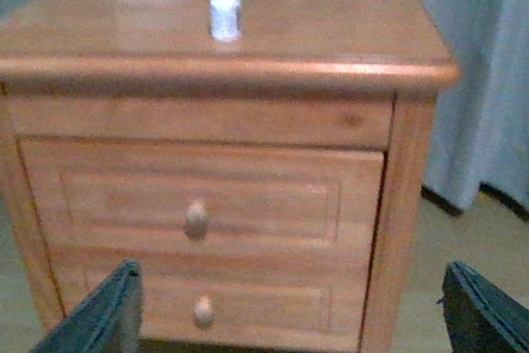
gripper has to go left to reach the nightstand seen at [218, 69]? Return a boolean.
true
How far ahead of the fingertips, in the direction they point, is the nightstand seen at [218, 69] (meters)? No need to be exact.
It's 0.40 m.
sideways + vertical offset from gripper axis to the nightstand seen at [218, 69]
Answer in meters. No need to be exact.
Move 0.03 m to the left and 0.11 m down.
